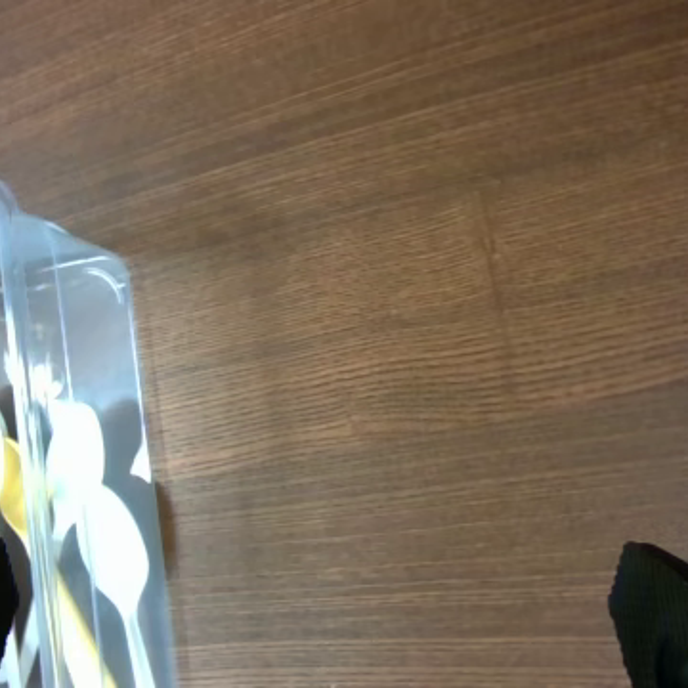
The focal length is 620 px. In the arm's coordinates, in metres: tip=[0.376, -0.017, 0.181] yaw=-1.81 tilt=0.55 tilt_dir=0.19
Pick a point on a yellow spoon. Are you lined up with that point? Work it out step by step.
Yellow spoon: at (81, 656)
Where the gripper would land: (419, 445)
Error right in the image ≈ -0.170 m
Error up in the image ≈ -0.113 m
Image right, in the arm's axes = (cos(yaw), sin(yaw)) = (cos(-1.81), sin(-1.81)) = (-0.237, -0.972)
Image up, in the arm's axes = (-sin(yaw), cos(yaw)) = (0.972, -0.237)
Move = error right * image right + error up * image up = -0.170 * (-0.237, -0.972) + (-0.113) * (0.972, -0.237) = (-0.070, 0.192) m
Target = tip + move = (0.376, -0.017) + (-0.070, 0.192) = (0.306, 0.175) m
Length of the move = sqrt((-0.070)^2 + 0.192^2) = 0.204 m
Lined up (within 0.02 m)? 0.204 >= 0.02, so no
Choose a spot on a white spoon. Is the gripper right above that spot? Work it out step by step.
White spoon: at (111, 537)
Where the gripper would land: (419, 445)
Error right in the image ≈ -0.148 m
Error up in the image ≈ -0.050 m
Image right, in the arm's axes = (cos(yaw), sin(yaw)) = (cos(-1.81), sin(-1.81)) = (-0.237, -0.972)
Image up, in the arm's axes = (-sin(yaw), cos(yaw)) = (0.972, -0.237)
Move = error right * image right + error up * image up = -0.148 * (-0.237, -0.972) + (-0.050) * (0.972, -0.237) = (-0.014, 0.156) m
Target = tip + move = (0.376, -0.017) + (-0.014, 0.156) = (0.362, 0.139) m
Length of the move = sqrt((-0.014)^2 + 0.156^2) = 0.157 m
Lined up (within 0.02 m)? 0.157 >= 0.02, so no
